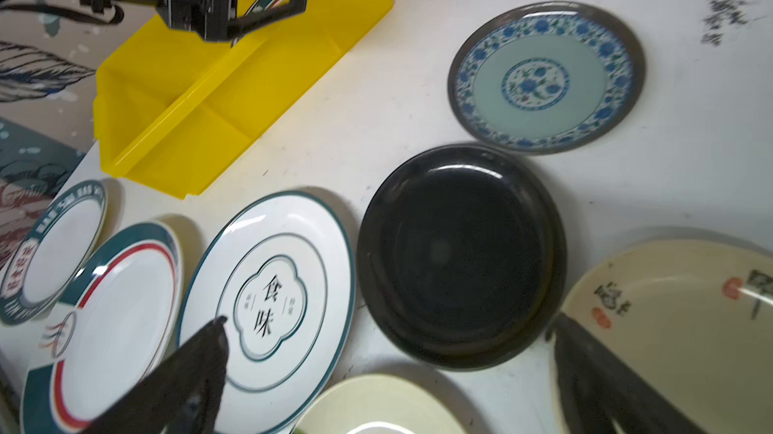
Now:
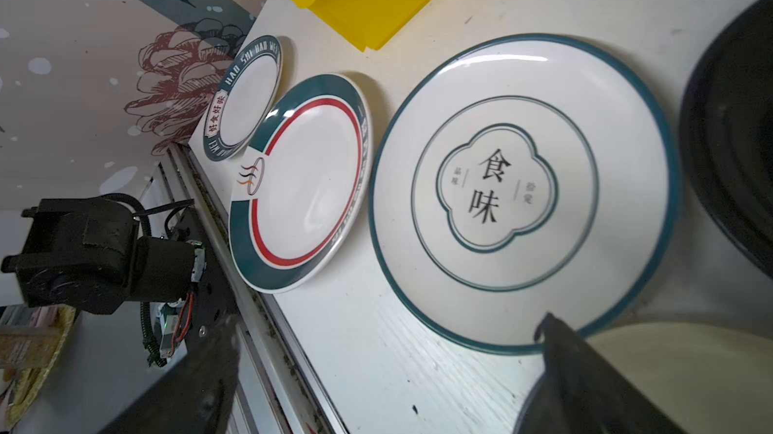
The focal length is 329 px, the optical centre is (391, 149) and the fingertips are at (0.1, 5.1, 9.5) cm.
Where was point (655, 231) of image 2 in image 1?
[343, 320]
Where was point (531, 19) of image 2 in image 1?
[302, 175]
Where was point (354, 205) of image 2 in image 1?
[161, 346]
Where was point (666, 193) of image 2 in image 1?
[349, 293]
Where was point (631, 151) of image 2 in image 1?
[341, 268]
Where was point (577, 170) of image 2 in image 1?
[318, 283]
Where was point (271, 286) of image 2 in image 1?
out of view
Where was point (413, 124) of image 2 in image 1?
[216, 264]
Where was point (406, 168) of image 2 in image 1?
[211, 301]
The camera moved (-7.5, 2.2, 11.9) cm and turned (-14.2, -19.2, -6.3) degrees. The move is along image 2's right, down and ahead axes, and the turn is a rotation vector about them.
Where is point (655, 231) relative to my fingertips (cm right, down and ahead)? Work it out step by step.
Same point in image 1: (343, 320)
Lens distortion: small
Without the rotation = (343, 320) rotated by (14.2, 19.2, 6.3) degrees = (441, 226)
Disparity in x = 441 - 655 = -214 px
Pixels from centre = 441 - 391 = 50 px
Depth = (focal length × move right - pixels from centre × move ahead) / disparity = (329 × (-7.5) - 50 × 11.9) / (-214) = (-2467.5 - 595) / (-214) = -3062.5 / (-214) = 14.3 cm
Right of the camera ≈ 11.6 cm
Down from the camera ≈ 3.4 cm
Offset = (right, down, depth) - fingertips = (11.6, 3.4, 14.3) - (0.1, 5.1, 9.5) = (11.5, -1.7, 4.8) cm
Would closing now pinch that exact spot? no
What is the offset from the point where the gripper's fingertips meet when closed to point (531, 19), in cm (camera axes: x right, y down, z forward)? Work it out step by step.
Same point in image 1: (302, 175)
Lens distortion: small
Without the rotation = (302, 175) rotated by (14.2, 19.2, 6.3) degrees = (417, 89)
Disparity in x = 417 - 531 = -114 px
Pixels from centre = 417 - 391 = 26 px
Depth = (focal length × move right - pixels from centre × move ahead) / disparity = (329 × (-7.5) - 26 × 11.9) / (-114) = (-2467.5 - 309.4) / (-114) = -2776.9 / (-114) = 24.4 cm
Right of the camera ≈ 10.5 cm
Down from the camera ≈ -9.0 cm
Offset = (right, down, depth) - fingertips = (10.5, -9.0, 24.4) - (0.1, 5.1, 9.5) = (10.4, -14.1, 14.9) cm
Would closing now pinch that exact spot? no
